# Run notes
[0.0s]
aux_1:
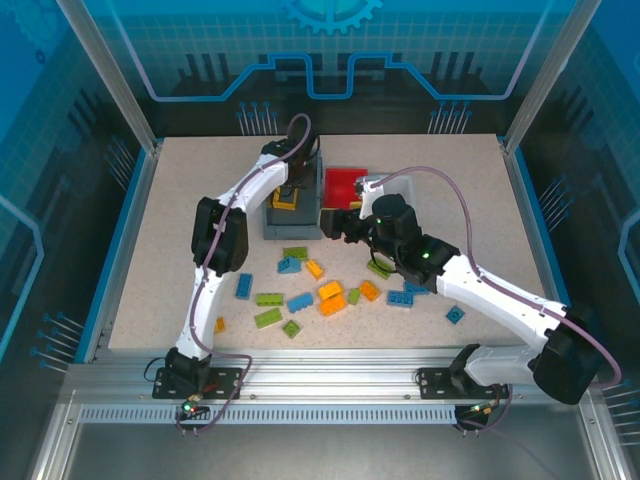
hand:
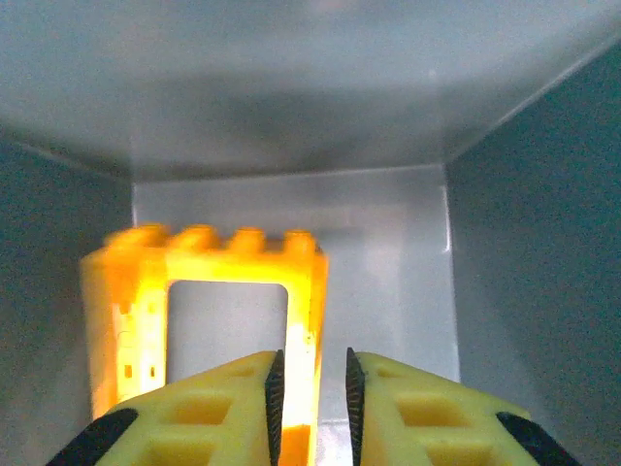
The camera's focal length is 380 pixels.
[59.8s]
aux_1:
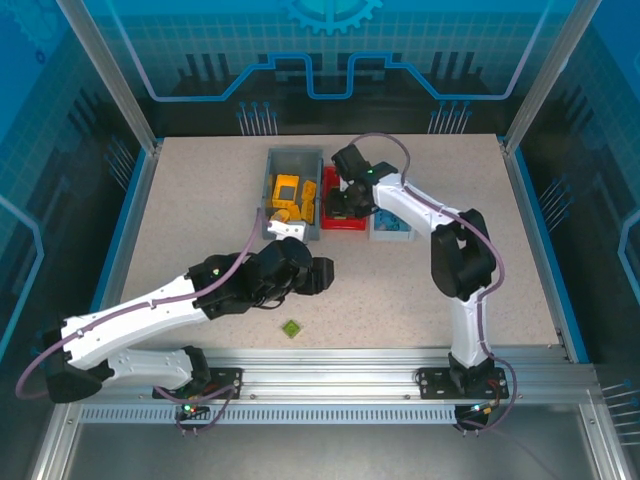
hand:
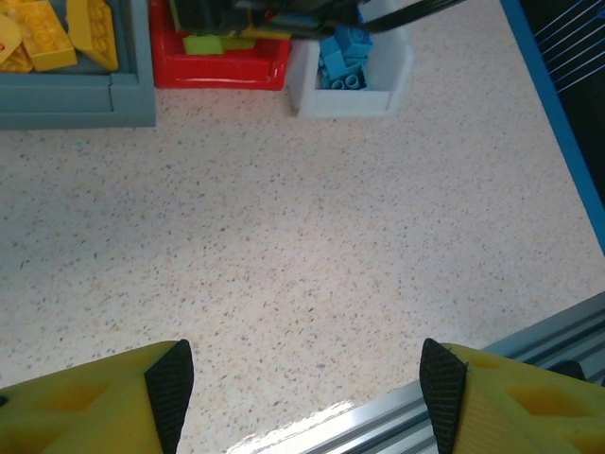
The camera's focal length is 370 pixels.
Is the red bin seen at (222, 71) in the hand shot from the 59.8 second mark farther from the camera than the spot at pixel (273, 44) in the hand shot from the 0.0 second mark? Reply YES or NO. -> YES
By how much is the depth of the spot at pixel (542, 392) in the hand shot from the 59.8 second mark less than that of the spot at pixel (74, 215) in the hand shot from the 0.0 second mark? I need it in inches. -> 2.0 inches
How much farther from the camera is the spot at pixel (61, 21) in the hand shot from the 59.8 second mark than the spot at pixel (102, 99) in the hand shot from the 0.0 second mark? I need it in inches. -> 9.7 inches
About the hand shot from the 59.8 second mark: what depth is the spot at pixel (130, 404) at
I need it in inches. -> ~2.5 inches
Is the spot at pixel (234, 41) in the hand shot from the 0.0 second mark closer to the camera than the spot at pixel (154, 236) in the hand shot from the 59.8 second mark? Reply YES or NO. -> YES
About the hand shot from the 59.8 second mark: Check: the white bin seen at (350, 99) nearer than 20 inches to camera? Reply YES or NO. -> YES
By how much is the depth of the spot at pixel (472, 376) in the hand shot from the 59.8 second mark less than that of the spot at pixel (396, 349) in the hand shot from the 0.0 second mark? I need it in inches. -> 3.2 inches
